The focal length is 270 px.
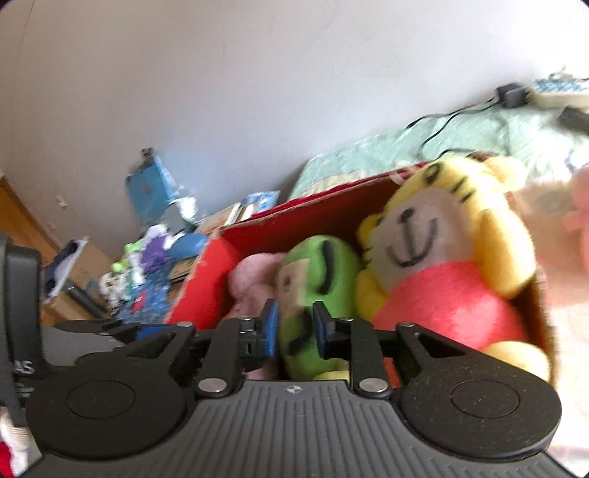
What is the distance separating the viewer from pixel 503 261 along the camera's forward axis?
0.327 ft

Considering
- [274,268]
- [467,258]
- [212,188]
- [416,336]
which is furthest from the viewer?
[212,188]

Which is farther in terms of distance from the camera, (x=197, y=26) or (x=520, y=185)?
(x=197, y=26)

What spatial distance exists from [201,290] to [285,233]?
0.109 m

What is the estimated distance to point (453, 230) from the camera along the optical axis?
12.8 centimetres

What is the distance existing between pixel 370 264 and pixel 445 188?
0.073 meters

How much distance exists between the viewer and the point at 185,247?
0.585 meters

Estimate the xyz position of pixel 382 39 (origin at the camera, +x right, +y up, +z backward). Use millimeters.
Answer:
(174, 400, -426)

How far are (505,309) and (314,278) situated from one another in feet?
0.422

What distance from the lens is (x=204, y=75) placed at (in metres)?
0.570

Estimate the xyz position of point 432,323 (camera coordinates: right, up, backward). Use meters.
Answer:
(0.067, -0.041, -0.118)

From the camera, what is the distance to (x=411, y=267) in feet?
0.466

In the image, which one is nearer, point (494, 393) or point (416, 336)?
point (494, 393)

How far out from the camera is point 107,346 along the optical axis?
13.7 centimetres

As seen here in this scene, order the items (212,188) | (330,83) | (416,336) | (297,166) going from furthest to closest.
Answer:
(212,188) → (297,166) → (330,83) → (416,336)

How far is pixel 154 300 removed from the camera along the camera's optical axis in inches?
23.87

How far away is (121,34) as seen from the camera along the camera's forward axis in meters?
0.491

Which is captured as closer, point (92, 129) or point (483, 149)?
point (483, 149)

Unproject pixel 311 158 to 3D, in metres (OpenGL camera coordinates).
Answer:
(0.041, 0.202, -0.674)

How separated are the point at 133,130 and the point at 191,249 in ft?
1.669

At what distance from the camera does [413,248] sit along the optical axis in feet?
0.475

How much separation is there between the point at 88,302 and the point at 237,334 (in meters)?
1.011

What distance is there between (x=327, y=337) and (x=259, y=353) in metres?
0.025
